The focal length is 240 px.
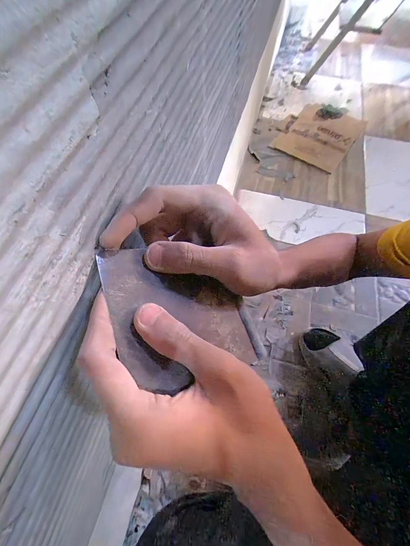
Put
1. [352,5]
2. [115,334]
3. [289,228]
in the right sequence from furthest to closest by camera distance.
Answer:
[352,5] → [289,228] → [115,334]

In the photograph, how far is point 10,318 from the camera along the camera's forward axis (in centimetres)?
9.9

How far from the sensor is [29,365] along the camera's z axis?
0.118m

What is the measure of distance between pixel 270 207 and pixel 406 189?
2.142 feet

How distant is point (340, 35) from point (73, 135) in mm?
2030

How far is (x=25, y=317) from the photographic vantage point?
0.352ft

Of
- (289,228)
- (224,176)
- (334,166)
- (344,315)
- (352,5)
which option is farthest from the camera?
(352,5)

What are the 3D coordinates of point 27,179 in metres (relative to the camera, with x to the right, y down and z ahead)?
(-0.069, -0.036, 0.093)

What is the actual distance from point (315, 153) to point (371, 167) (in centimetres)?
33.8

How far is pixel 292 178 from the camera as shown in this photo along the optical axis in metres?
1.038

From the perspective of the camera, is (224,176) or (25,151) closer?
(25,151)

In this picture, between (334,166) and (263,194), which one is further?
(334,166)

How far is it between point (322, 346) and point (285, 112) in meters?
1.295

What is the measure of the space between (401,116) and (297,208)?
3.722ft

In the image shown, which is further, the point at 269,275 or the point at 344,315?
the point at 344,315

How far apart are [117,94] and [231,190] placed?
50.06 inches

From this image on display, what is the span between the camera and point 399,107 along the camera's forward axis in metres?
1.420

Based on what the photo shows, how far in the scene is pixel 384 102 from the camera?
56.88 inches

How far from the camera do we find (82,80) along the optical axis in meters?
0.106

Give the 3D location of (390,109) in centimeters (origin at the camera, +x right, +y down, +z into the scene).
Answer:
(109.1, -96.0, 141.6)

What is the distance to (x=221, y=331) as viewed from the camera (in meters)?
0.173

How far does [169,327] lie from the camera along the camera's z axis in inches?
5.52

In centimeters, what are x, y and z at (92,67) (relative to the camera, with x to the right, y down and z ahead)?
(-5.2, -9.4, 11.0)
